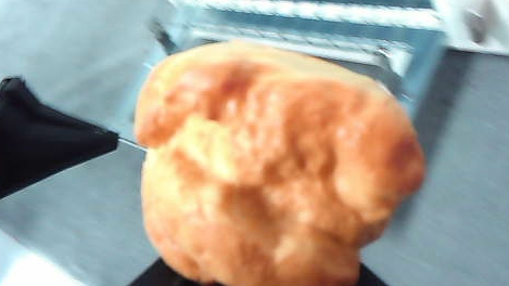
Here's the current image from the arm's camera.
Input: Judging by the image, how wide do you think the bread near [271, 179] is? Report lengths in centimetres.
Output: 4.6 cm.
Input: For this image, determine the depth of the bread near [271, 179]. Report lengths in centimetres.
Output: 7.6 cm.
